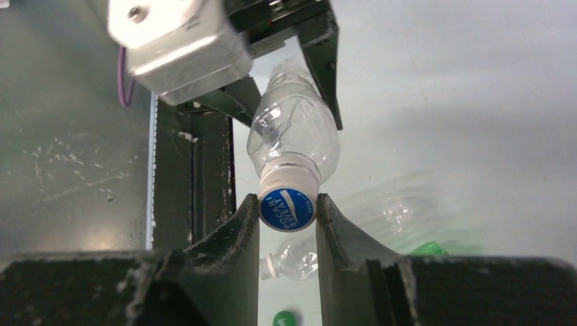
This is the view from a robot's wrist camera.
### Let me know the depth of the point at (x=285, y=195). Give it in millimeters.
Around 129 millimeters.

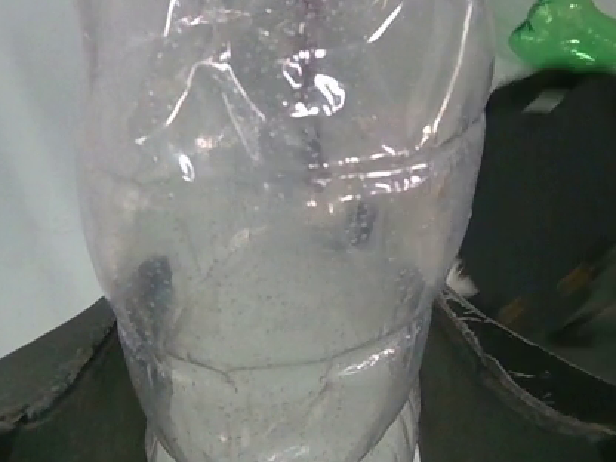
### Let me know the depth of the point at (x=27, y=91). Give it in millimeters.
Around 492 millimeters.

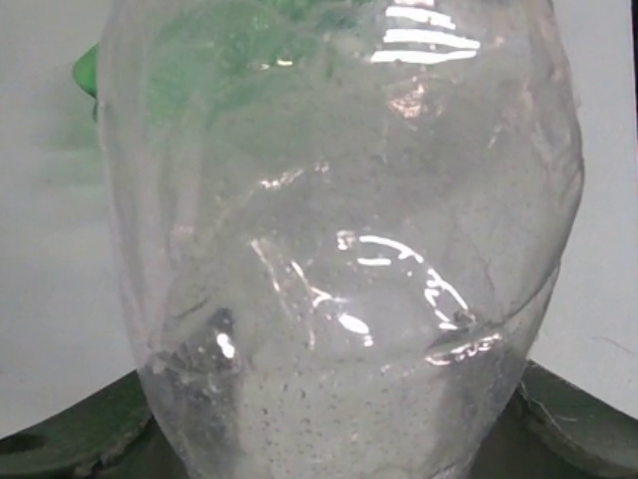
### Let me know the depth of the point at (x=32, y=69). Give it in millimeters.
Around 405 millimeters.

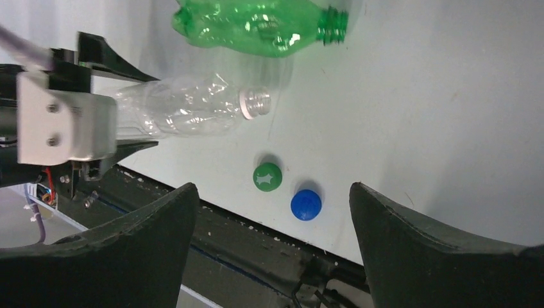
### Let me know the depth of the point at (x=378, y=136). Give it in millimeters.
Around 249 millimeters.

